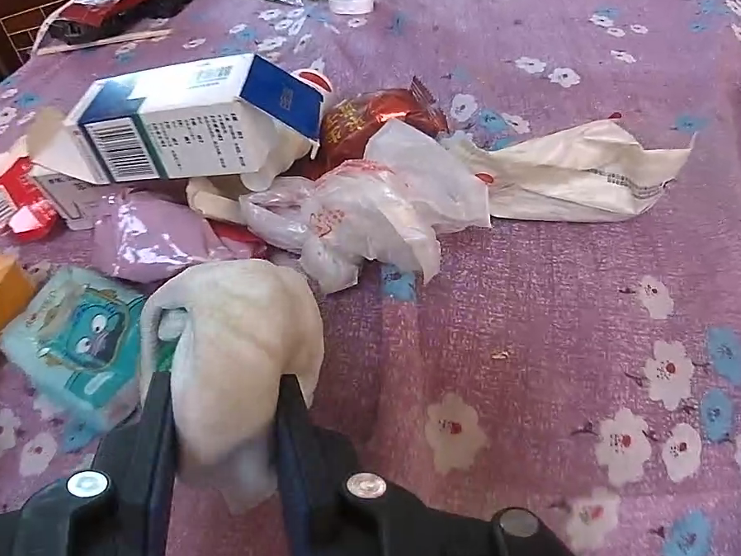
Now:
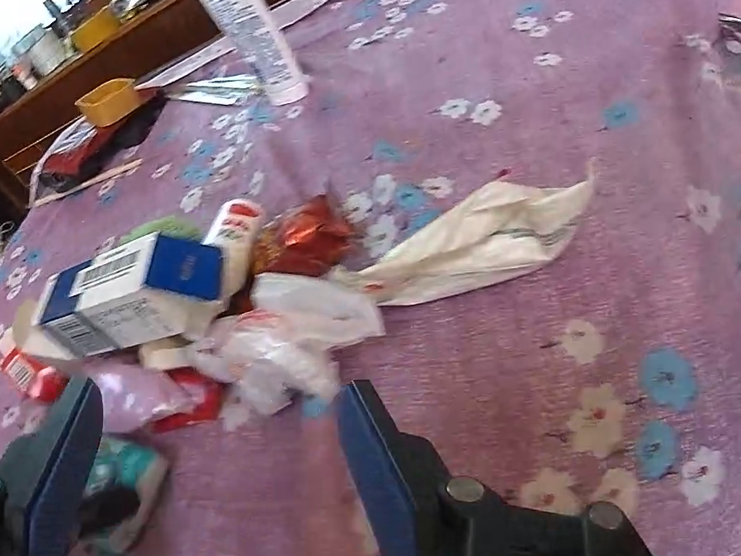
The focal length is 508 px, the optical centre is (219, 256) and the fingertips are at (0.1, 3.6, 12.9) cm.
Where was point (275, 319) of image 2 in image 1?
[385, 173]
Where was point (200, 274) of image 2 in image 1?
[297, 109]
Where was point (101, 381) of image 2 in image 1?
[122, 217]
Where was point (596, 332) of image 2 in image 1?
[667, 294]
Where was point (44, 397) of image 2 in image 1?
[26, 235]
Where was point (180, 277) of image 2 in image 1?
[278, 103]
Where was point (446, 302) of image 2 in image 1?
[528, 225]
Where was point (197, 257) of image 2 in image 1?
[295, 92]
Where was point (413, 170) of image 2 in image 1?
[489, 102]
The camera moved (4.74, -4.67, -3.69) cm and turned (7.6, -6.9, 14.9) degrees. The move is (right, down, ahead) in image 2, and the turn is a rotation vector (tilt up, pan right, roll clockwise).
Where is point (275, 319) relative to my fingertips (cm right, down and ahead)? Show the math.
Same point in image 1: (385, 173)
Lens distortion: small
Without the rotation = (385, 173) rotated by (-7.6, 6.9, -14.9) degrees = (432, 189)
Parallax in x = 432 - 275 = 157 px
Pixels from centre = 432 - 219 = 213 px
Depth = (focal length * move right - pixels from centre * move ahead) / parallax = (508 * 4.74 - 213 * (-3.69)) / 157 = (2407.92 - (-785.97)) / 157 = 3193.89 / 157 = 20.3 cm
Right of the camera = (x - centre x) * depth / focal length = (275 - 219) * 20.3 / 508 = 2.2 cm
Down from the camera = (y - centre y) * depth / focal length = (319 - 256) * 20.3 / 508 = 2.5 cm
From the fingertips = (right, down, depth) - fingertips = (2.2, 2.5, 20.3) - (0.1, 3.6, 12.9) = (2.1, -1.1, 7.4) cm
Between the fingers? no
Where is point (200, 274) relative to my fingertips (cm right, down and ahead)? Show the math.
Same point in image 1: (297, 109)
Lens distortion: small
Without the rotation = (297, 109) rotated by (-7.6, 6.9, -14.9) degrees = (325, 154)
Parallax in x = 325 - 200 = 125 px
Pixels from centre = 325 - 219 = 106 px
Depth = (focal length * move right - pixels from centre * move ahead) / parallax = (508 * 4.74 - 106 * (-3.69)) / 125 = (2407.92 - (-391.14)) / 125 = 2799.06 / 125 = 22.4 cm
Right of the camera = (x - centre x) * depth / focal length = (200 - 219) * 22.4 / 508 = -0.8 cm
Down from the camera = (y - centre y) * depth / focal length = (274 - 256) * 22.4 / 508 = 0.8 cm
From the fingertips = (right, down, depth) - fingertips = (-0.8, 0.8, 22.4) - (0.1, 3.6, 12.9) = (-0.9, -2.8, 9.5) cm
Between the fingers? no
